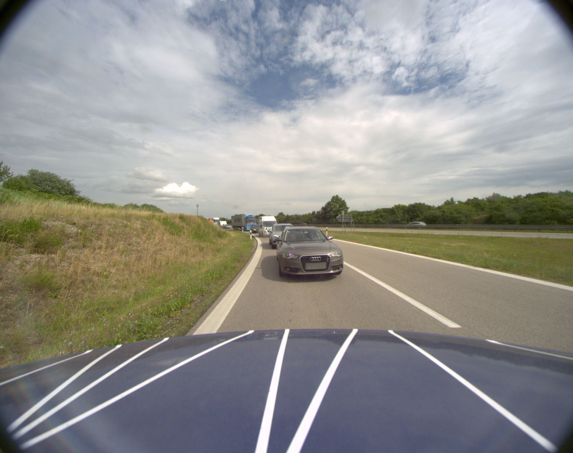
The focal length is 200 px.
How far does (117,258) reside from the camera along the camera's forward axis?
24.3 ft

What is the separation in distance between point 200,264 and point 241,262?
2650mm

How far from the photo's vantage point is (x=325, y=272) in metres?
5.10

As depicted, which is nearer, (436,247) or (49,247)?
(49,247)

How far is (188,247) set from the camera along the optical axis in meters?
13.1

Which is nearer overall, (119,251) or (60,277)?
(60,277)

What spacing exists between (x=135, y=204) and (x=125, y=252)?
227 feet

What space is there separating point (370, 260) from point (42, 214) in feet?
43.7

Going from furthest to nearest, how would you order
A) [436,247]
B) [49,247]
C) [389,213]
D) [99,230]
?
[389,213]
[436,247]
[99,230]
[49,247]

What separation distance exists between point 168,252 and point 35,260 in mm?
5386

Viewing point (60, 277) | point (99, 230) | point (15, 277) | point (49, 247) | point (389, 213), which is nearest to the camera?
point (15, 277)

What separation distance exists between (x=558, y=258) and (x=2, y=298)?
75.3ft

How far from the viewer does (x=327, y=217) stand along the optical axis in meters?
78.7

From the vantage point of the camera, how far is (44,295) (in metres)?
4.54

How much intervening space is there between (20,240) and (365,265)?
10.7 metres

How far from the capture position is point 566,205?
118 ft

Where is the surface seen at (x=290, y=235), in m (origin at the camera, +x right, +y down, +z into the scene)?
(0.11, 0.24, 7.02)

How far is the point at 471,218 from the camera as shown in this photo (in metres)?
48.1

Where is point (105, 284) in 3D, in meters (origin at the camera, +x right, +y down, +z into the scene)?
(-5.43, 1.65, 6.00)

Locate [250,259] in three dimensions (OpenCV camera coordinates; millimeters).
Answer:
(-1878, 1548, 10222)

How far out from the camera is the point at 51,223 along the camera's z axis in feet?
23.4

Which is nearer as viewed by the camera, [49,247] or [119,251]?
[49,247]

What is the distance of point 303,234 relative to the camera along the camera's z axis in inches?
279
